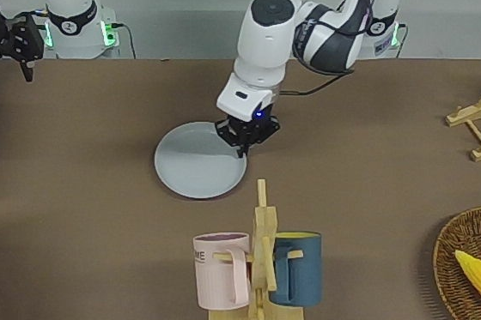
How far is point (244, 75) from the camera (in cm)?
88.0
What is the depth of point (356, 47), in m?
0.866
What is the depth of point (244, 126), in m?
0.993
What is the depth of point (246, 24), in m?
0.823
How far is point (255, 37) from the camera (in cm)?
81.5
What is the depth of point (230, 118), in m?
0.996
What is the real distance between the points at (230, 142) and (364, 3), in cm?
36.0
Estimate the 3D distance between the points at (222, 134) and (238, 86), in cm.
13.3
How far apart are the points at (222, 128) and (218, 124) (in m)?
0.011
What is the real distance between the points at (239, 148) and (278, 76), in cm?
22.0
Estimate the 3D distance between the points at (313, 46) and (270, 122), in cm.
20.2
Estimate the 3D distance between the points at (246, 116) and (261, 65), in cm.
8.8
